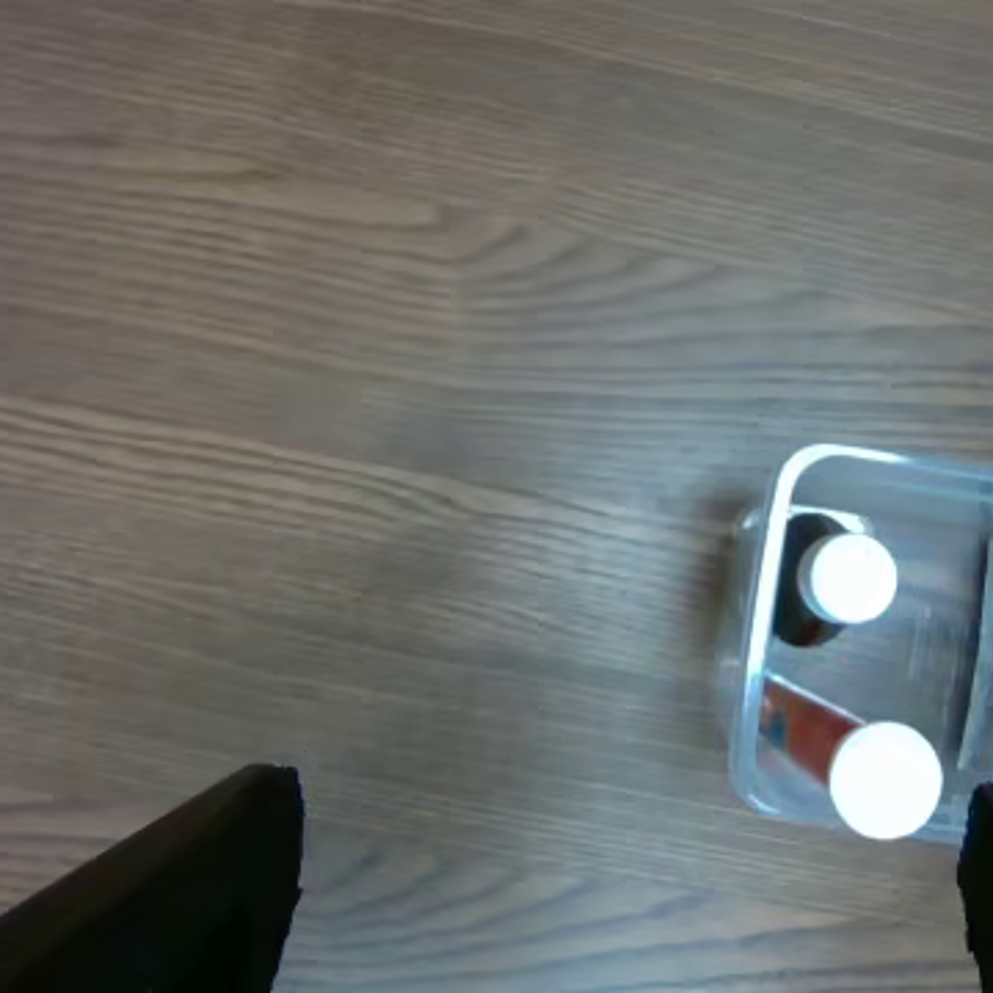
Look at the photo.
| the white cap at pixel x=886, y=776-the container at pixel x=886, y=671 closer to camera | The white cap. |
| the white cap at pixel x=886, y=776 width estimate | 34 millimetres. |
